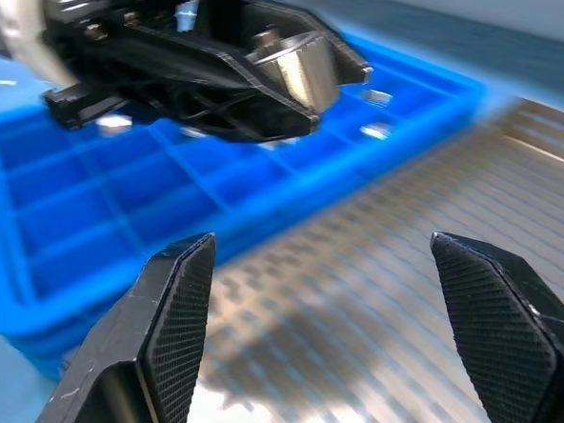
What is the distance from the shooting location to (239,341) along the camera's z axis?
0.209 metres

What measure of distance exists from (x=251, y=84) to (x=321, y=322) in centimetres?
15.9

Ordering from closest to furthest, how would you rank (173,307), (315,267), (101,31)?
(173,307), (101,31), (315,267)

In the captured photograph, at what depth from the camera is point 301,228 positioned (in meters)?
0.252

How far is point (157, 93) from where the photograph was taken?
0.112 meters

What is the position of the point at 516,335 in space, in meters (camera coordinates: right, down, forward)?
(0.042, 0.022, 0.067)

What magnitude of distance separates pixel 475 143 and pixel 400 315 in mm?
202

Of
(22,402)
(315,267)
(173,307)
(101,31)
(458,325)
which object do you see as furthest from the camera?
(315,267)

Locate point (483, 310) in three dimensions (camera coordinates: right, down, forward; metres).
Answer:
(0.042, 0.021, 0.078)

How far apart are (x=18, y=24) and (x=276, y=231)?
6.27 inches

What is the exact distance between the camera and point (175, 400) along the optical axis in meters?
0.069

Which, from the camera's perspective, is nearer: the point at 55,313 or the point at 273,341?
the point at 55,313

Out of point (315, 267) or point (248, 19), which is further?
point (315, 267)

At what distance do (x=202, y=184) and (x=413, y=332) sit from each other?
0.161 meters

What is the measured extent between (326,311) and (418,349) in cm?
5.4

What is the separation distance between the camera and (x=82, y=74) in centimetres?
12.5

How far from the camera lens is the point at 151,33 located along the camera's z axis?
0.108 m

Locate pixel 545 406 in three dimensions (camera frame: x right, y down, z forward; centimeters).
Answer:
(4.3, 3.2, 6.1)

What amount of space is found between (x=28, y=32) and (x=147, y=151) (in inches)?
7.19

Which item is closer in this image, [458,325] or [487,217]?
[458,325]

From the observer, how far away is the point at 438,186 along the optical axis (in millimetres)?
301

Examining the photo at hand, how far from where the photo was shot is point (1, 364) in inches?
7.65

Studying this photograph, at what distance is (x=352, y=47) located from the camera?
0.409 ft
